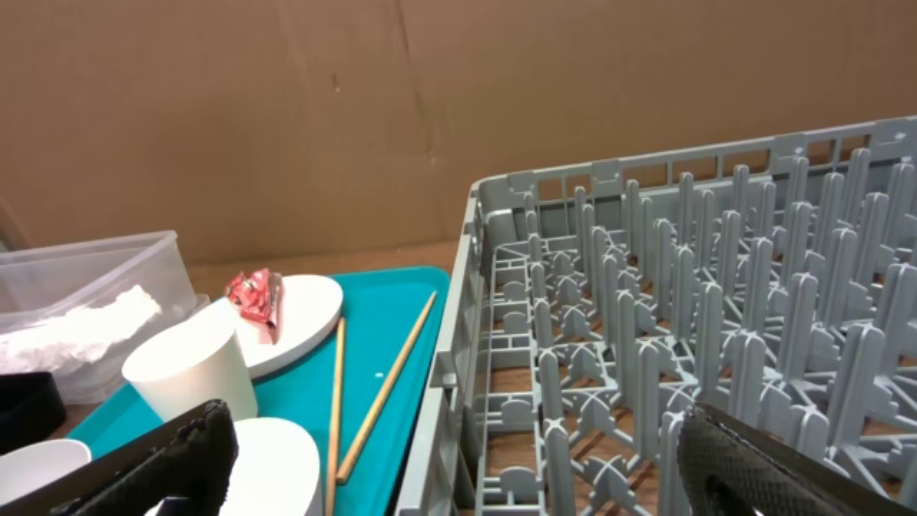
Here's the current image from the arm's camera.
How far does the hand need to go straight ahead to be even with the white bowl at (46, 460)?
164 mm
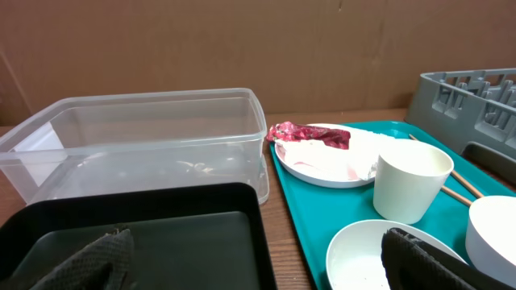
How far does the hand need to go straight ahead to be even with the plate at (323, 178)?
236 mm
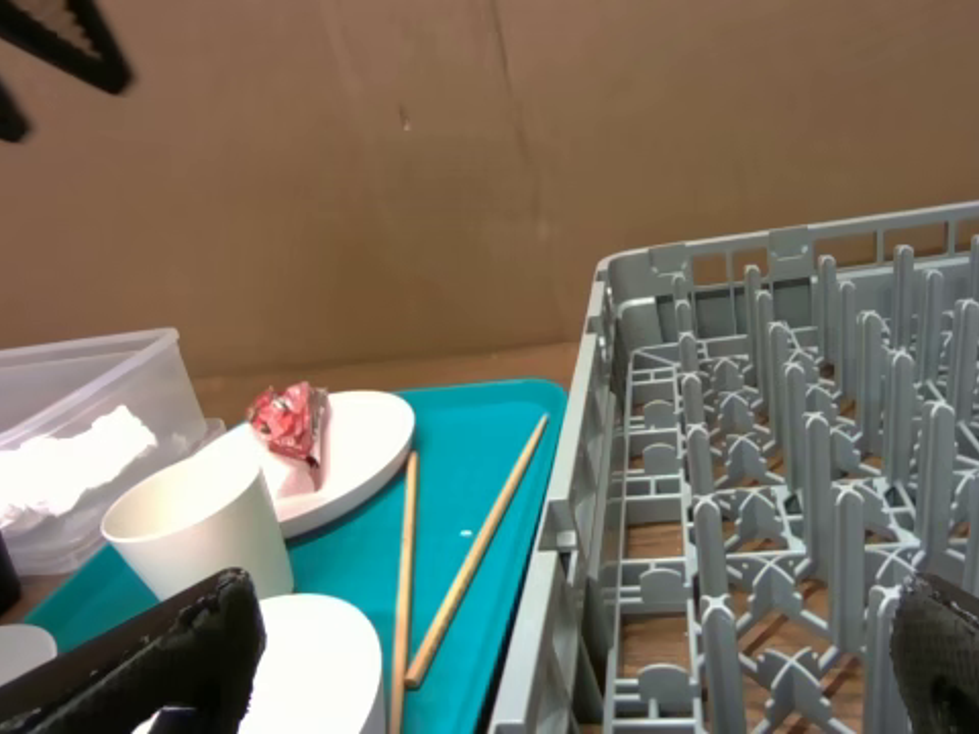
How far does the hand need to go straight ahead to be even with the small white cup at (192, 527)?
179 mm
